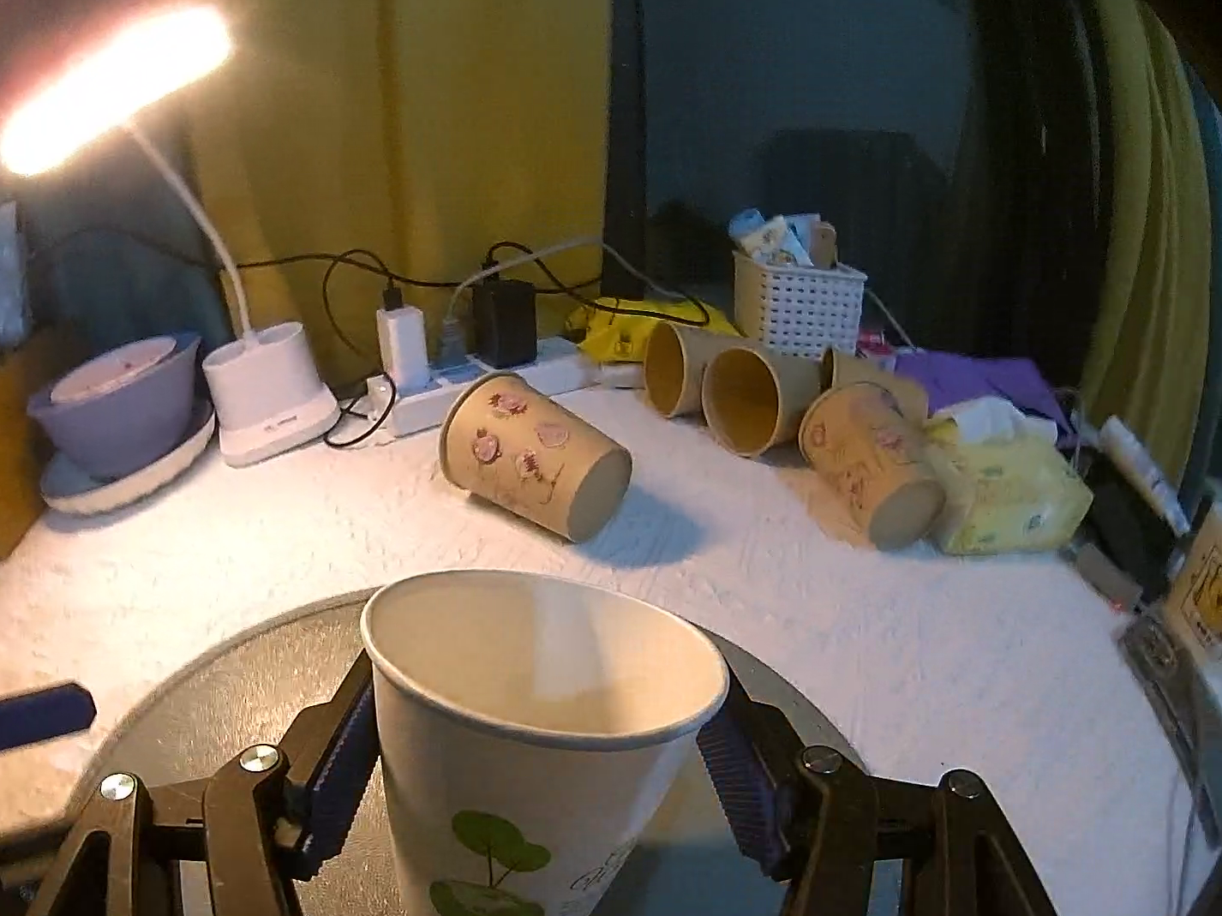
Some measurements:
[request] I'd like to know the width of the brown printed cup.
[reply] I'd put it at 0.059m.
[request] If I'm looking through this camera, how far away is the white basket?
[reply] Estimated at 0.364m.
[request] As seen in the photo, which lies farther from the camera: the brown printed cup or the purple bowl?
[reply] The purple bowl, I'd say.
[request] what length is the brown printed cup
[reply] I'd say 0.100m.
